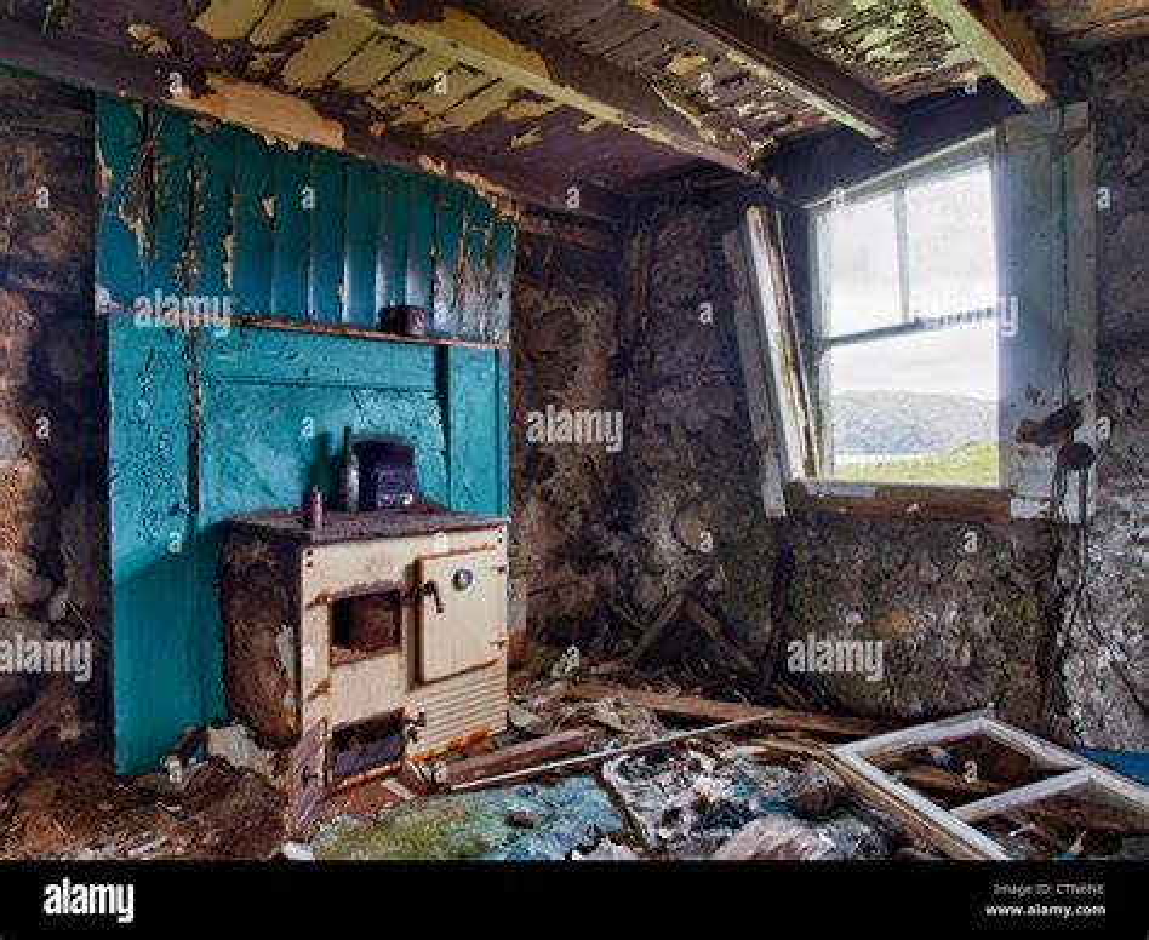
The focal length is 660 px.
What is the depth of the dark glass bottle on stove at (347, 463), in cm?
305.3
